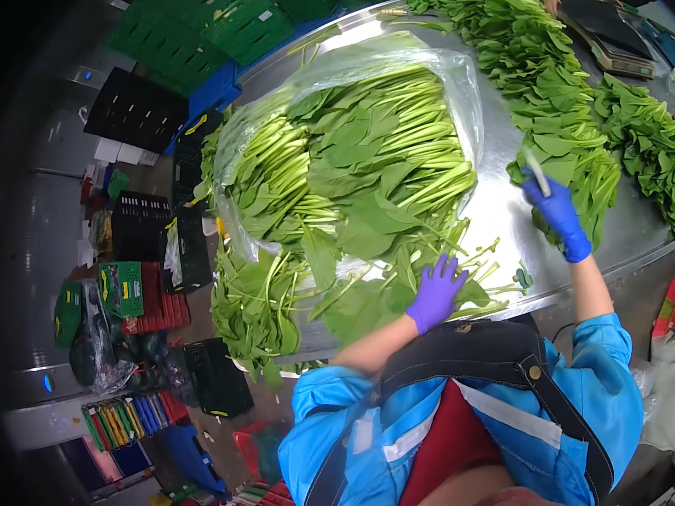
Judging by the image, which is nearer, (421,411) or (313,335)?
(421,411)

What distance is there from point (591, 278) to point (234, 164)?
715 mm

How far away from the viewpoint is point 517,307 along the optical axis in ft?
1.413

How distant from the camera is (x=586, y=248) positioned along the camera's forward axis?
25.2 cm

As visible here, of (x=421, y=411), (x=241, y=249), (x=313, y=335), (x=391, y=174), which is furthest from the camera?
(x=241, y=249)

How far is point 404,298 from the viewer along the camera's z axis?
50.4cm

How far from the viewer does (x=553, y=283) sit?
0.408 meters

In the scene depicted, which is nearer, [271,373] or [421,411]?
[421,411]

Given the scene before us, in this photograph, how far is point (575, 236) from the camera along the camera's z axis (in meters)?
0.254

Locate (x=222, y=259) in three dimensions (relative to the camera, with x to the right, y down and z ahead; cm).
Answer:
(-48.2, 2.2, 101.3)

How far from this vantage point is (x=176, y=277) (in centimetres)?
186.7

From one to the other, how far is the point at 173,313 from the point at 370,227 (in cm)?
214.5

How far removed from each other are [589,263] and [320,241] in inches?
21.71

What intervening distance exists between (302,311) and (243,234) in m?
0.272

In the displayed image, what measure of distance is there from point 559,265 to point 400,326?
1.239ft

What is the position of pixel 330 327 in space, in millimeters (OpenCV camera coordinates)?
(-18, 177, 609)

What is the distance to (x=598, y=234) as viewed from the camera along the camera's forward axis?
329 millimetres

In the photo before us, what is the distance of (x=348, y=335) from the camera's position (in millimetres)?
575

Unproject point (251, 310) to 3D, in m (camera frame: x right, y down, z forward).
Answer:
(-0.241, 0.155, 0.688)

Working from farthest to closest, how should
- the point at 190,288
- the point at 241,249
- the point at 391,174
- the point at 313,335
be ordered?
the point at 190,288, the point at 241,249, the point at 313,335, the point at 391,174

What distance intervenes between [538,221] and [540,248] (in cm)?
6.0

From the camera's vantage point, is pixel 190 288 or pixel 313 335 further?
pixel 190 288

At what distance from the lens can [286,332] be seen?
2.173ft
